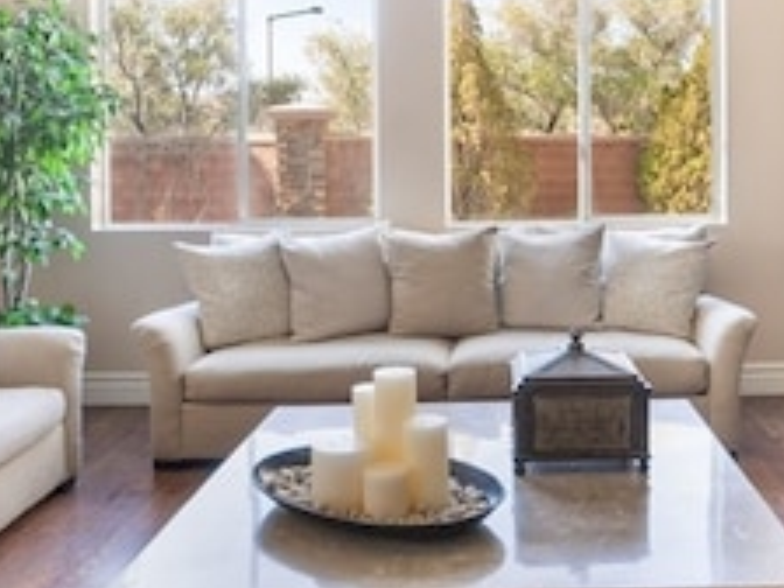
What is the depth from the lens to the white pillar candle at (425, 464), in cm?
228.9
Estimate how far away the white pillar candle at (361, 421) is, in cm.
235.9
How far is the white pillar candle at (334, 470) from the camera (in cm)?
228.3
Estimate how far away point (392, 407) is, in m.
2.336
